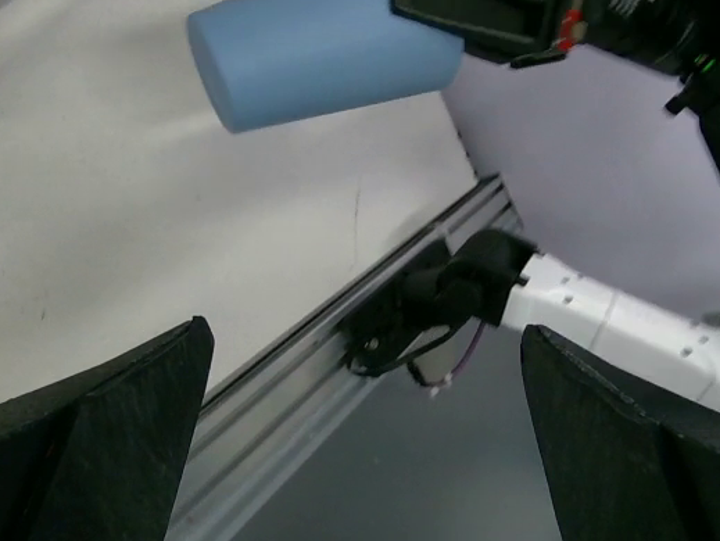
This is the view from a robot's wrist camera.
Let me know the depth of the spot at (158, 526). 11.9 cm
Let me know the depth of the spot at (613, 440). 8.6 cm
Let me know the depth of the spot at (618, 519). 8.5 cm
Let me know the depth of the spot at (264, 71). 28.0 cm
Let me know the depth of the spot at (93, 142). 40.9 cm
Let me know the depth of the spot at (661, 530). 7.1 cm
